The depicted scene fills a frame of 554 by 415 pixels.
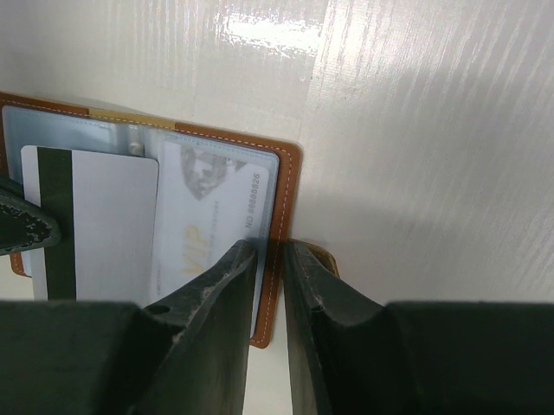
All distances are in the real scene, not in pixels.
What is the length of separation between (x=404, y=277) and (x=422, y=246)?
0.052ft

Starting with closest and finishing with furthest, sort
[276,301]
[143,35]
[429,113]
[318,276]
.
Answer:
[318,276], [429,113], [143,35], [276,301]

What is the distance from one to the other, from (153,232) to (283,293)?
69 mm

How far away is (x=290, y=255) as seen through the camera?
12.2 cm

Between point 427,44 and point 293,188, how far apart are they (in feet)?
0.23

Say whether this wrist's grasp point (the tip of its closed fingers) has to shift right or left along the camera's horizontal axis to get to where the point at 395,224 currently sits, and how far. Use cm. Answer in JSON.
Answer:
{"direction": "right", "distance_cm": 4.8}

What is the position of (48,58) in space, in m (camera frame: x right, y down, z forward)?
(-0.111, -0.067, 0.155)

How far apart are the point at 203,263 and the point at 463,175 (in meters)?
0.12

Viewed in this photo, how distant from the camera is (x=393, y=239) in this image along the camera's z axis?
13.7 cm

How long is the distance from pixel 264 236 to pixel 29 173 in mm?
109

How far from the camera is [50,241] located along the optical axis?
15.3cm

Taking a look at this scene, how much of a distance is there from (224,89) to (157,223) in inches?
2.77

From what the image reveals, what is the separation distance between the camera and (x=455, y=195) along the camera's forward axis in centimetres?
12.5

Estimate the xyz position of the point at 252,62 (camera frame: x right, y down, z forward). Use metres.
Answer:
(-0.012, -0.054, 0.130)

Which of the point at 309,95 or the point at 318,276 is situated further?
the point at 309,95

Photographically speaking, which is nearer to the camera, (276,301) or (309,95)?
(309,95)

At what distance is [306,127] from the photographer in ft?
0.43

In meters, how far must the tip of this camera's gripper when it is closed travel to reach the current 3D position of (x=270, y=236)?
0.005

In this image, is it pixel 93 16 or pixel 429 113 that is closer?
pixel 429 113

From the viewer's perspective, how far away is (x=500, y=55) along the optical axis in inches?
4.26

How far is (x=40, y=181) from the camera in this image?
14.7cm

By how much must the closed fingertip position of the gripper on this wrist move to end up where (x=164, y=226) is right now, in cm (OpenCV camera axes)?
(-5.3, -0.6, 0.8)

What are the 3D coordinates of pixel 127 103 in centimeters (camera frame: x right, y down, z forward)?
(-7.1, -4.4, 15.1)

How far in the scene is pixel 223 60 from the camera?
0.13 metres

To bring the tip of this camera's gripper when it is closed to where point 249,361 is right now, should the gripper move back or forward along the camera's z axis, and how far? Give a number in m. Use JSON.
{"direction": "forward", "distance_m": 0.030}

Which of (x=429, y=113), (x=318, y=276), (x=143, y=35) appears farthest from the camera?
(x=143, y=35)

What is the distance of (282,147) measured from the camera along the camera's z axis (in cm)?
13.7
